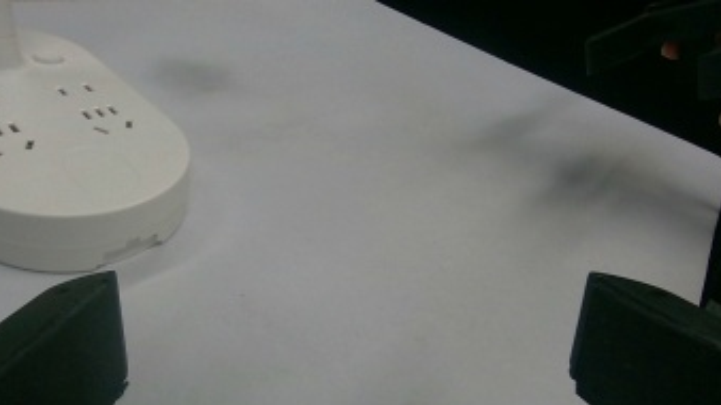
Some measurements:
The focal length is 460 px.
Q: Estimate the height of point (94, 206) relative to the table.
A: 31 mm
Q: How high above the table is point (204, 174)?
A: 0 mm
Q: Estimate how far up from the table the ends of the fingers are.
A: 70 mm
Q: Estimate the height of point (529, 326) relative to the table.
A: 0 mm
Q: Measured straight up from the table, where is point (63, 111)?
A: 30 mm
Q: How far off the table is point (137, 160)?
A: 30 mm
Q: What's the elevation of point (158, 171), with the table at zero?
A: 30 mm
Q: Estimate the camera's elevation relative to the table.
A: 150 mm
